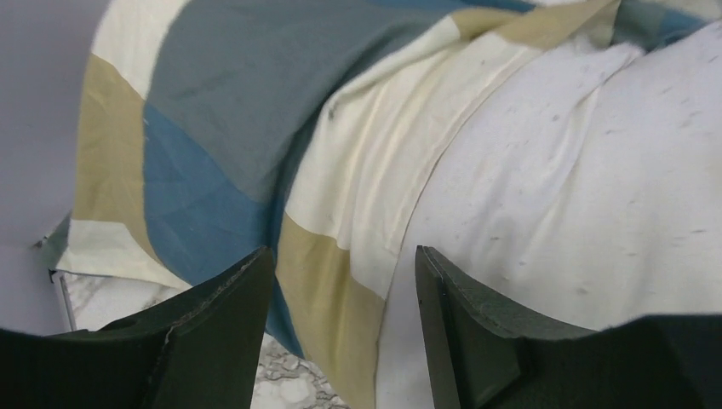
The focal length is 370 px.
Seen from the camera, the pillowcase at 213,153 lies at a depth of 233mm.
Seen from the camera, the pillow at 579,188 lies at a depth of 153mm.
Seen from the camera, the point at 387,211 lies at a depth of 187mm.
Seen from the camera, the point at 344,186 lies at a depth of 207mm.
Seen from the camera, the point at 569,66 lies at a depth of 171mm.
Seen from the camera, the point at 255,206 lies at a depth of 219mm.
